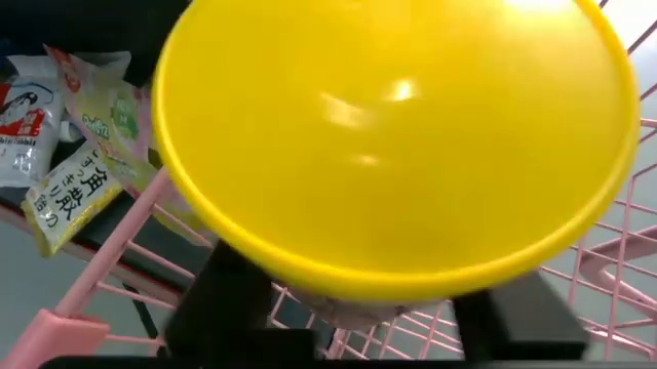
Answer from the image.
In camera coordinates, the spot at pixel (x=169, y=289) has a depth of 37.0 centimetres.
The depth offset of the spot at pixel (x=125, y=305) relative to the spot at pixel (x=49, y=131) is 43.2 centimetres.
Depth-wise, of the spot at pixel (x=40, y=326) and the spot at pixel (x=128, y=112), the nearer is the spot at pixel (x=40, y=326).
